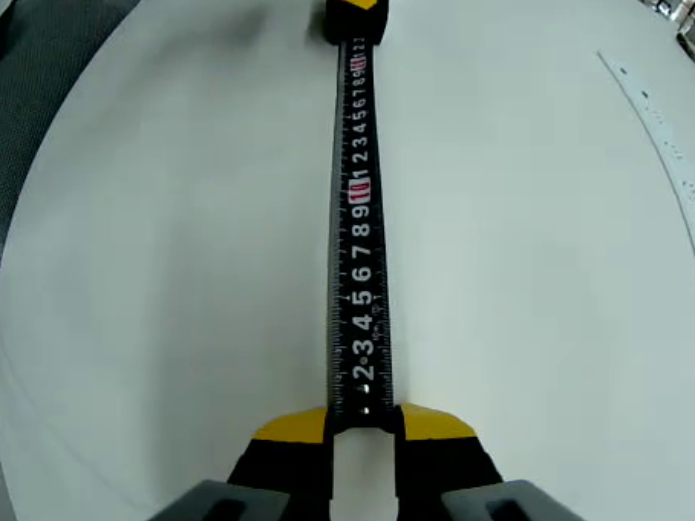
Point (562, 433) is 0.000 m above the table.
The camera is 0.142 m above the table.
